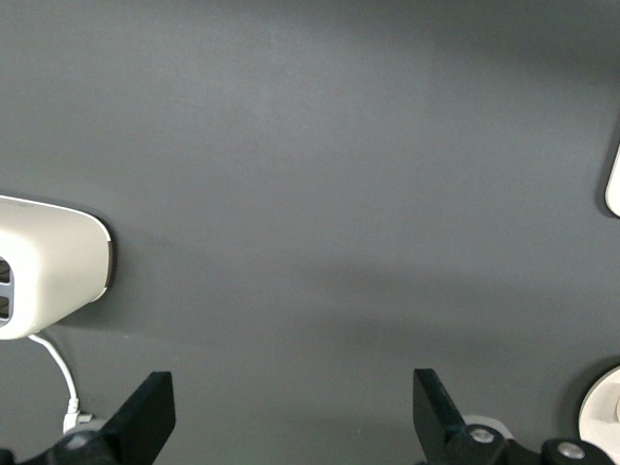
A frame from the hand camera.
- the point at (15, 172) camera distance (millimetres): 589
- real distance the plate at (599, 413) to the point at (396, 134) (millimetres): 524
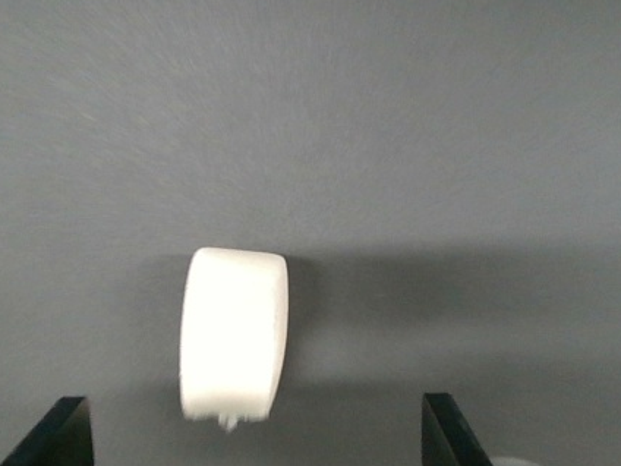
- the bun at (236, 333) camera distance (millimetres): 193
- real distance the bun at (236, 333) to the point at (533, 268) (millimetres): 127
